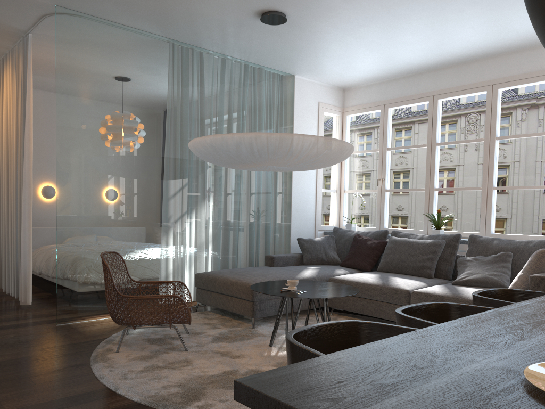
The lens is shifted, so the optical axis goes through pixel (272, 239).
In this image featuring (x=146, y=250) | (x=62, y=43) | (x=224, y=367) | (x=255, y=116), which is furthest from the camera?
(x=255, y=116)

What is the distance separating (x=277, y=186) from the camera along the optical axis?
585cm

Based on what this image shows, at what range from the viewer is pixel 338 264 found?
5590 mm

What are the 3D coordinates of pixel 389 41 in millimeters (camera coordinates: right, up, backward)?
(1172, 1986, -4721)

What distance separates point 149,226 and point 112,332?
3.91 feet

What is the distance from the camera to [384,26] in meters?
4.35

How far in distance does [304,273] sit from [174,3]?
2.73 metres

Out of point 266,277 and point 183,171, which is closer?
point 266,277

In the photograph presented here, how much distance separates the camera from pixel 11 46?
16.8ft

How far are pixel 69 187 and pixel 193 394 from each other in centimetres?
245

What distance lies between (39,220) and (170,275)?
3353mm

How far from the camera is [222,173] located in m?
5.29

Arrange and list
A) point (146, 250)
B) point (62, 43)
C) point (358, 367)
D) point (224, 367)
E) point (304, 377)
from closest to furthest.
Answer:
point (304, 377) < point (358, 367) < point (224, 367) < point (62, 43) < point (146, 250)

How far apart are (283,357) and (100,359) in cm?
128

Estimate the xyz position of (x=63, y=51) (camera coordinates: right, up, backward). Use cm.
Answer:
(-183, 164, -410)

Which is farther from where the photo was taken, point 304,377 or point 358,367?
point 358,367

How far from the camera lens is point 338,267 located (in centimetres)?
543

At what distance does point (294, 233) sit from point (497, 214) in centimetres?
5768

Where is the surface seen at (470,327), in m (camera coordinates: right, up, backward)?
(0.68, -0.30, -1.61)

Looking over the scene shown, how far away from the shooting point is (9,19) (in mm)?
4384

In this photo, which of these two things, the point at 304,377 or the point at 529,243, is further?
the point at 529,243

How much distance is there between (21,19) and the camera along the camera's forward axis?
14.4 ft

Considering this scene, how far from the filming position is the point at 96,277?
4.41 meters
